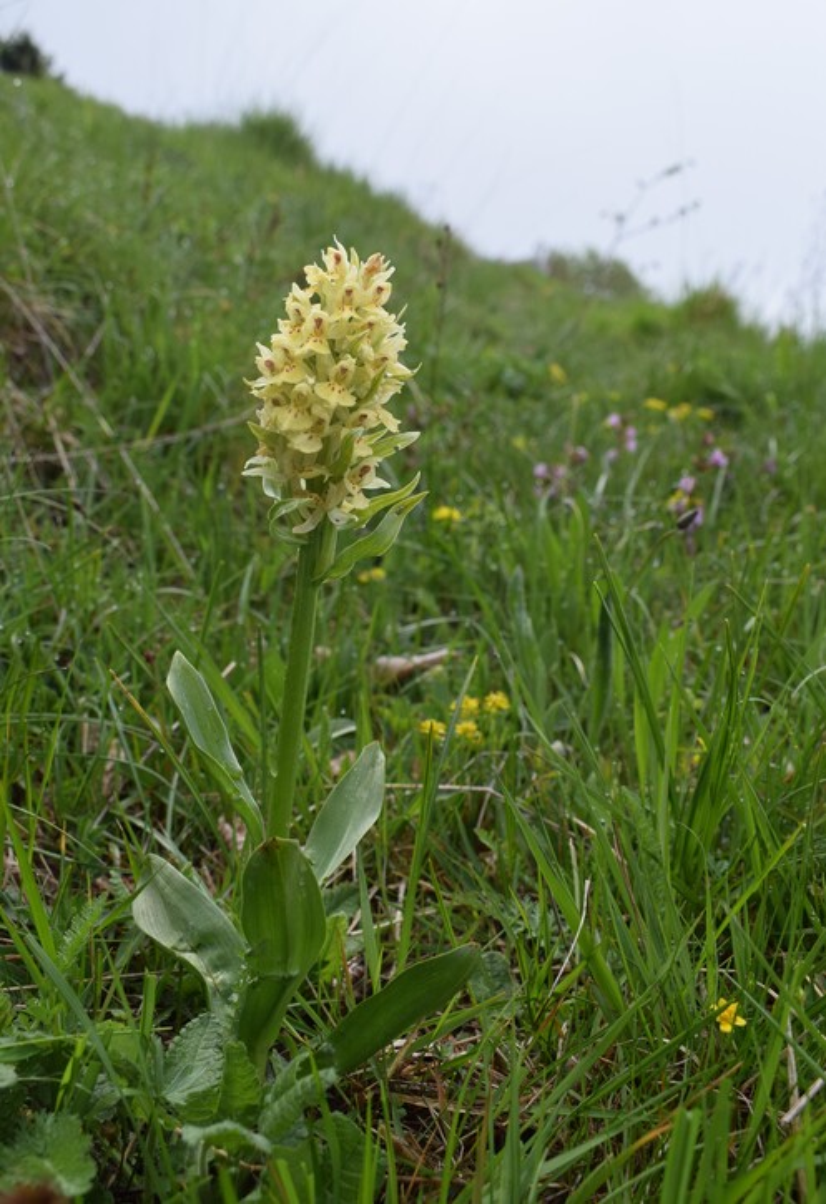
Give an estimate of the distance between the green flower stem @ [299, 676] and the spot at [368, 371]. I get 3.1 inches.
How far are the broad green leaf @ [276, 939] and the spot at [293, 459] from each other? About 4.6 inches apart.
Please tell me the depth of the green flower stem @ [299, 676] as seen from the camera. Close to 15.5 inches.
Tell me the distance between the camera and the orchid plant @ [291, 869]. Its depth is about 14.1 inches.
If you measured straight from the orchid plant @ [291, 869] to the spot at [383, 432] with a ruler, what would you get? I'd say 4.5 inches.
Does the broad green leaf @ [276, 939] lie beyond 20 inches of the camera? no
